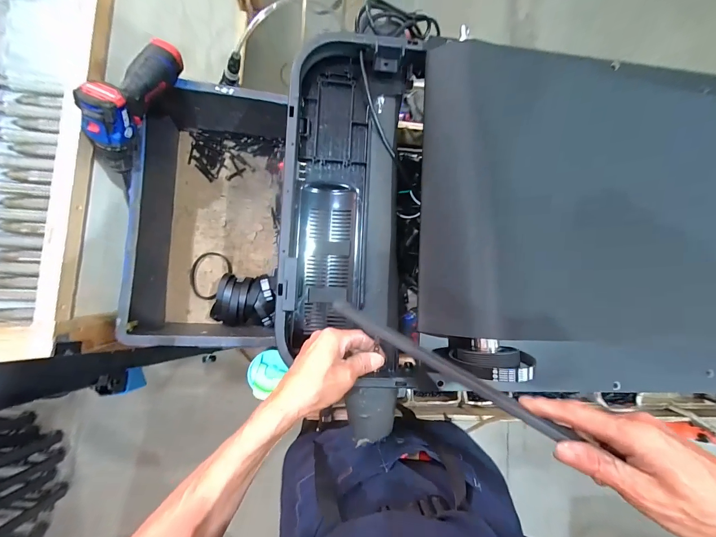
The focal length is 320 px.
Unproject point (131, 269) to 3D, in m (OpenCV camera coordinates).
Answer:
(-0.389, 0.001, 0.546)

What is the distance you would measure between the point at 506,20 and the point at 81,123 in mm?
1856

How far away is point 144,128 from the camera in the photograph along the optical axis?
55.8 centimetres

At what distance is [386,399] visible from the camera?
1.534 ft

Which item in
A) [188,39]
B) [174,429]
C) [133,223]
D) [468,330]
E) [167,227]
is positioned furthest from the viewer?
[174,429]

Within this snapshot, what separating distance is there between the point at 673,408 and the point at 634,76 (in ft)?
2.674

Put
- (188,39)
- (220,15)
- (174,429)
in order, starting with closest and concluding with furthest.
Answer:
(188,39), (220,15), (174,429)

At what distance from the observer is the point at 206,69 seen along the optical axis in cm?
94.4

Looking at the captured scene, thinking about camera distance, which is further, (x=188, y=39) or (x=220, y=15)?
(x=220, y=15)

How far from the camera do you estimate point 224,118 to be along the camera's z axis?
67.5cm

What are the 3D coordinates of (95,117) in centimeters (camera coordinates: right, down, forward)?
(-37.6, -21.6, 45.5)

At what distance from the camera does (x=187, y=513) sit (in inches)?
11.39

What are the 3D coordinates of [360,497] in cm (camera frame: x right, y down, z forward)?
(0.3, 27.0, 37.6)

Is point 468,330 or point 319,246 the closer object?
point 468,330

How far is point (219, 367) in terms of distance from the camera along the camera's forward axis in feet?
3.919

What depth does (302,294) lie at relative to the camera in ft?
1.498

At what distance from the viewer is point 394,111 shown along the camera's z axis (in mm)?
500

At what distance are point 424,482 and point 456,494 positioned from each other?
0.121 feet

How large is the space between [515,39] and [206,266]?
1790 millimetres

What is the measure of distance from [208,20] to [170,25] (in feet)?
0.853

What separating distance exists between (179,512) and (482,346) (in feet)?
1.147

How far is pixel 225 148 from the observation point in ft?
2.421

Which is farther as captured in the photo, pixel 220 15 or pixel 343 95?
pixel 220 15
